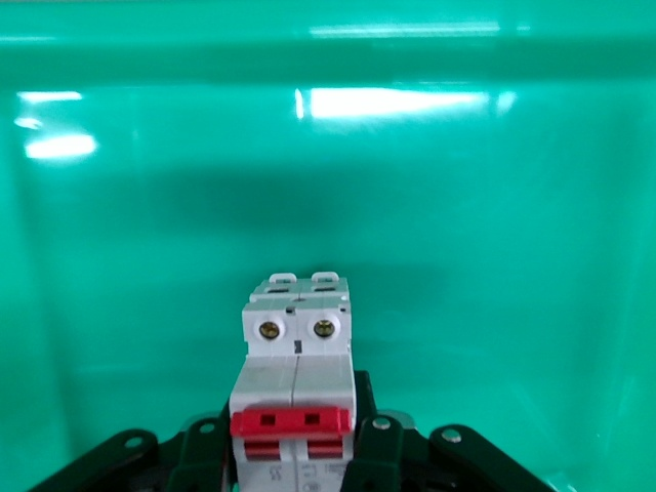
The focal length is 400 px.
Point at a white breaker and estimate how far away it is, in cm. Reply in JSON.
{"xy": [292, 399], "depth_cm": 11.3}
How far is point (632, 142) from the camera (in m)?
0.167
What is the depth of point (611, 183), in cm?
17.2
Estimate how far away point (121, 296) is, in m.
0.190
